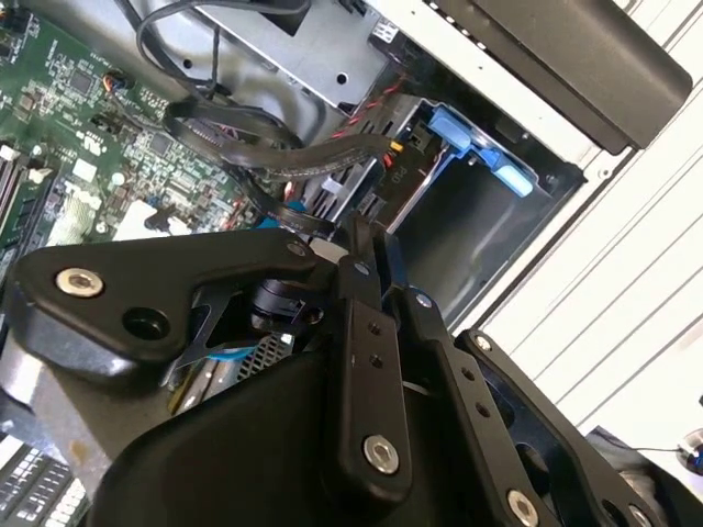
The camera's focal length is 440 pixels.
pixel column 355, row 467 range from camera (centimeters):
6
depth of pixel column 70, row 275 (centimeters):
7
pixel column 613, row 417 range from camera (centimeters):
57
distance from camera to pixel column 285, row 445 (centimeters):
7
